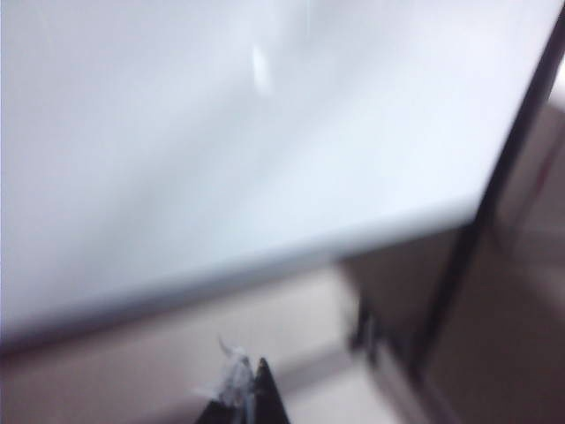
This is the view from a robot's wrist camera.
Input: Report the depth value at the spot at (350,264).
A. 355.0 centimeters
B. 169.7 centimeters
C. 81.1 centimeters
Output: B
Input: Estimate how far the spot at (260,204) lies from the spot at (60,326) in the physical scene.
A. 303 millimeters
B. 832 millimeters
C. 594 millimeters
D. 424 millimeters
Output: A
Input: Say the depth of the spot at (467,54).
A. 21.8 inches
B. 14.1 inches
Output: A
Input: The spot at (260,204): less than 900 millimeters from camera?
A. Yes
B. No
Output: A
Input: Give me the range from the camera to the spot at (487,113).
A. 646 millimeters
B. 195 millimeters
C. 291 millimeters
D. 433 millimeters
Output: A
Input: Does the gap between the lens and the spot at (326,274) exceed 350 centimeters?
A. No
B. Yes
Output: A
